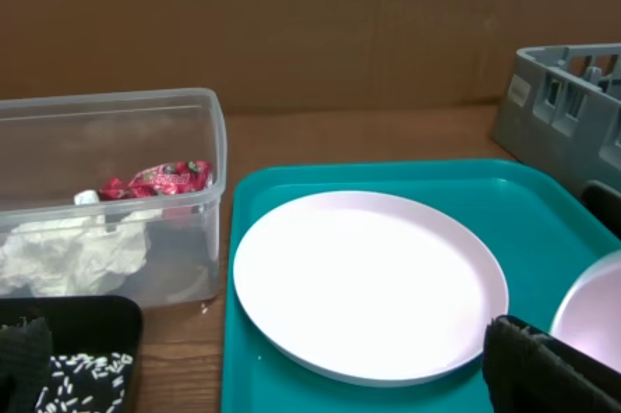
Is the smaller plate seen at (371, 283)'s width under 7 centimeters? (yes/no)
No
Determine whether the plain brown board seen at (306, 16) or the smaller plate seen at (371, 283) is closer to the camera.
It looks like the smaller plate is nearer.
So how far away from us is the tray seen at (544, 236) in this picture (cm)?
It's about 37.8 centimeters away.
